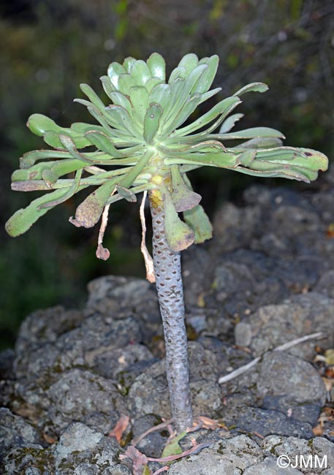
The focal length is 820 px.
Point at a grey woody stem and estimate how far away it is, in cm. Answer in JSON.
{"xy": [172, 318], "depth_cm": 66.8}
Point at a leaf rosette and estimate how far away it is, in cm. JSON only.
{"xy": [150, 147], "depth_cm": 64.1}
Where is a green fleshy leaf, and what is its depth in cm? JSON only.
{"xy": [287, 163], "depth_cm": 67.0}
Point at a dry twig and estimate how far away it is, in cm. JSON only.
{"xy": [259, 358], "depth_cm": 80.1}
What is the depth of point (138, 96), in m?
0.621
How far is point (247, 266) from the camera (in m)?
0.934
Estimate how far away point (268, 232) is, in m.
1.019
